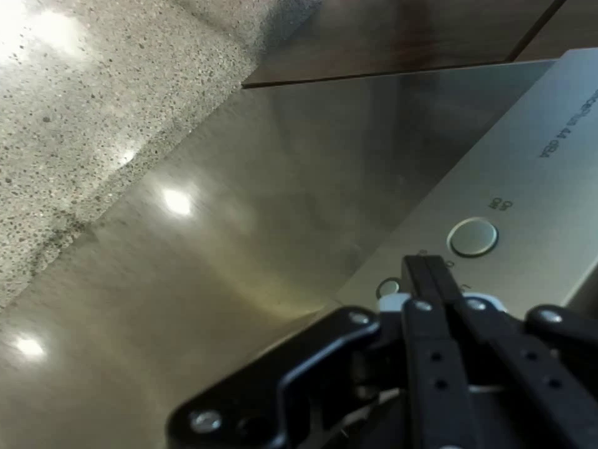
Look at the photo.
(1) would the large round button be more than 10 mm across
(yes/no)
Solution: Yes.
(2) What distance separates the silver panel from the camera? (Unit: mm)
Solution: 203
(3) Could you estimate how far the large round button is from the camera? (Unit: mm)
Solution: 206
